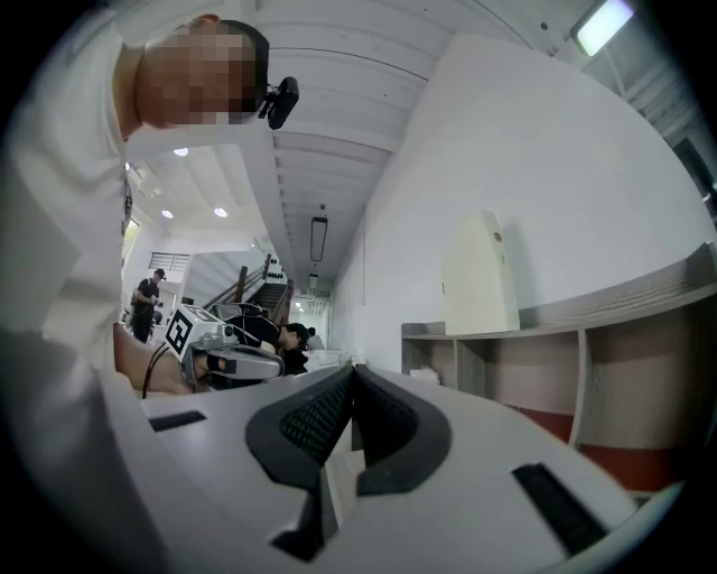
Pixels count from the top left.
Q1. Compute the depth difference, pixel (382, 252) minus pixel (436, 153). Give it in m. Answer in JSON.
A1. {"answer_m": 0.708}

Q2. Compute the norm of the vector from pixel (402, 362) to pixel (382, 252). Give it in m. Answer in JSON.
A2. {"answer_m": 0.972}

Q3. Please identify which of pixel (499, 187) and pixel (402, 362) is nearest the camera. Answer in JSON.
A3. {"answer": "pixel (499, 187)"}

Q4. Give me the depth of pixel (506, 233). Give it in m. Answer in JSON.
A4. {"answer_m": 0.402}

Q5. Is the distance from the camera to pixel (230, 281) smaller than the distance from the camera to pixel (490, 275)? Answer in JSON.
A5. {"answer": false}

